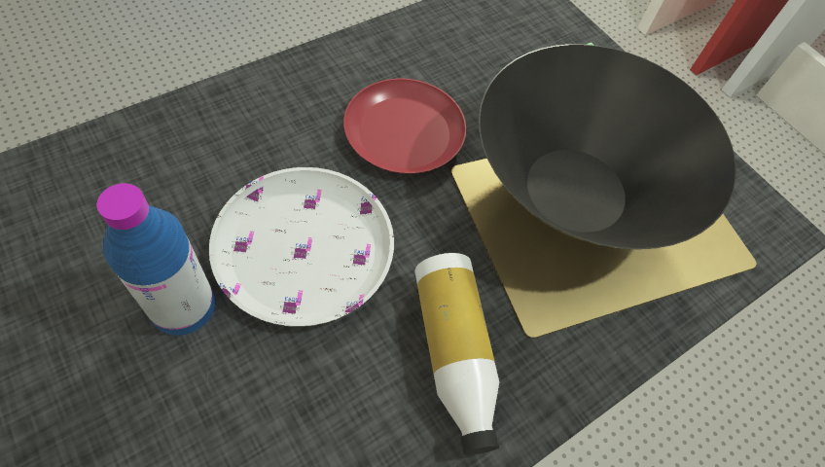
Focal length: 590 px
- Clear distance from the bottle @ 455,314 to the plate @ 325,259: 2.5 cm
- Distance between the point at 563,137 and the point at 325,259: 30.9 cm
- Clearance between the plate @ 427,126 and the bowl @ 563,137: 5.4 cm
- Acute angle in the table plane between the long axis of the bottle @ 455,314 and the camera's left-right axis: 81 degrees
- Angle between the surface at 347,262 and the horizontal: 0 degrees
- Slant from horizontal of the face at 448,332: 27 degrees
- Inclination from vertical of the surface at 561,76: 36 degrees
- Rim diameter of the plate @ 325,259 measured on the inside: 17.1 cm
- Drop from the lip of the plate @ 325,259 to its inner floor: 1.6 cm
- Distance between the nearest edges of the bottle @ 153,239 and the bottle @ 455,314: 19.1 cm
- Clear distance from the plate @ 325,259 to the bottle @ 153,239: 0.7 cm
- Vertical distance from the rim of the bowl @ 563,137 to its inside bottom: 9.3 cm
